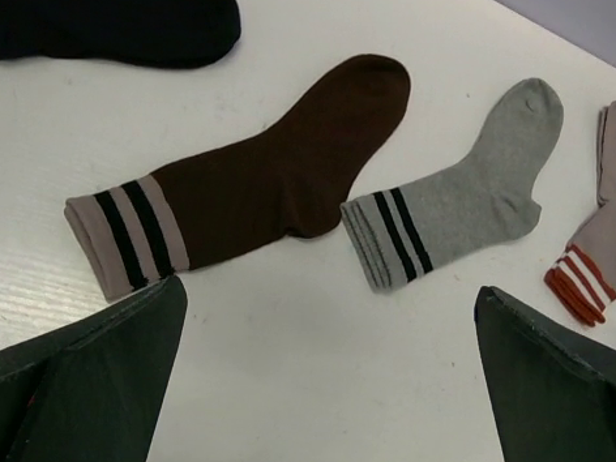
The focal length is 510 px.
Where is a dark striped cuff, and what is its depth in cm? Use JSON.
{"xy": [125, 230], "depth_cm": 33.9}
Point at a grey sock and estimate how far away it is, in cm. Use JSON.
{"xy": [416, 227], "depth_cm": 44.3}
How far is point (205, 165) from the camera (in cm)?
37.8
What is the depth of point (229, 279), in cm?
36.9
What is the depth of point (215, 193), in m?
0.375
